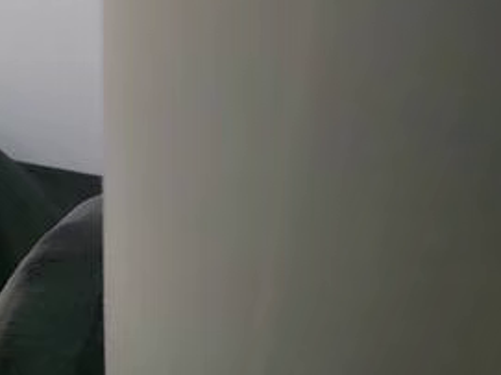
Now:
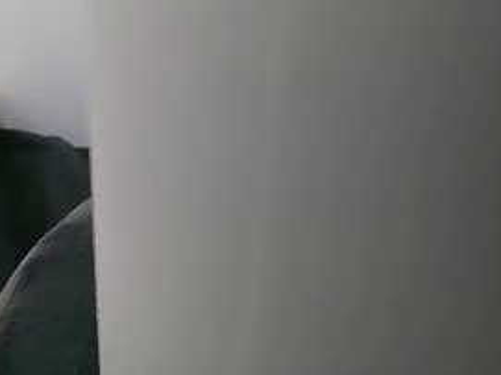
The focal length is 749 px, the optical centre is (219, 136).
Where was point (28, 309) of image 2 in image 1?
on the gripper
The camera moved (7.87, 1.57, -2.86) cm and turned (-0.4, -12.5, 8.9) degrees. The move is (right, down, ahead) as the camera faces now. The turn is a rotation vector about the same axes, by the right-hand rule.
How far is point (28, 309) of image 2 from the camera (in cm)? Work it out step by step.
Match in image 1: it moves with the camera, so can't triangulate
Depth ≈ 6.6 cm
